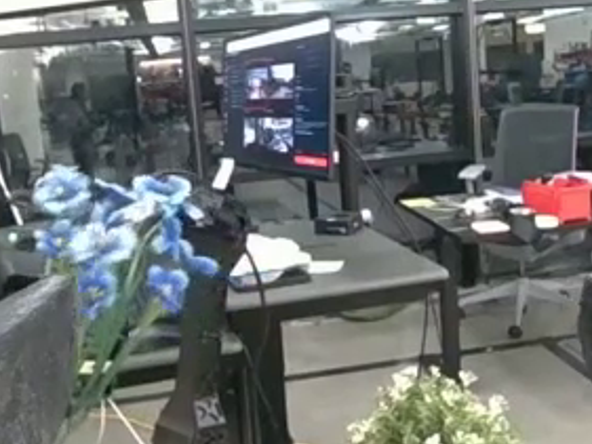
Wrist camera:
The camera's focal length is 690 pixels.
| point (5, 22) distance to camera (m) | 3.37 |
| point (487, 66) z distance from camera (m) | 3.88 |
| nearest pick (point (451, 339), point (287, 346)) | point (451, 339) |
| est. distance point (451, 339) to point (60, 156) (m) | 2.20 |
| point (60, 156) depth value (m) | 3.57 |
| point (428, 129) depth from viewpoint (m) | 3.84 |
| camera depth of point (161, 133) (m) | 3.63 |
